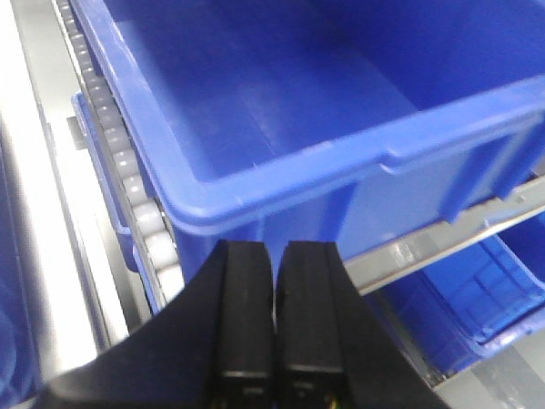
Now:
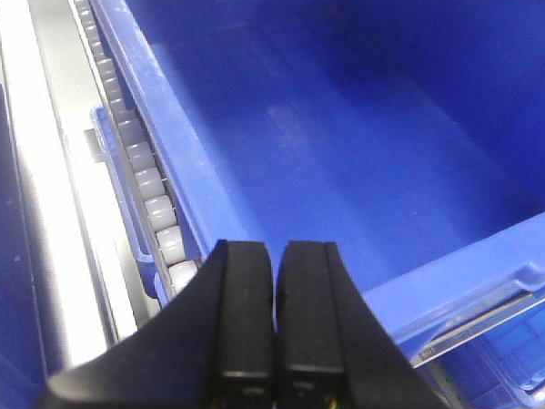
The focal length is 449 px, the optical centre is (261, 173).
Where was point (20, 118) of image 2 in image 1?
[6, 106]
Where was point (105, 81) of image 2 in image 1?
[81, 74]
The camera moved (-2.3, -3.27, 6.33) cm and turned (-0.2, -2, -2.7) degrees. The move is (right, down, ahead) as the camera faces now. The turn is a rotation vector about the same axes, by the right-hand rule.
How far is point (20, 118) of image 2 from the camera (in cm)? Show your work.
Match in image 1: (6, 106)
Lens distortion: small
With the camera's turn undone = (6, 106) rotated by (0.2, 2, 2.7) degrees = (30, 94)
Parallax in y = 94 - 118 = -24 px
Pixels from centre = 94 - 173 = -79 px
Depth = (focal length * move down - pixels from centre * move ahead) / parallax = (449 * (-3.27) - (-79) * 6.33) / (-24) = (-1468.23 - (-500.07)) / (-24) = -968.16 / (-24) = 40.3 cm
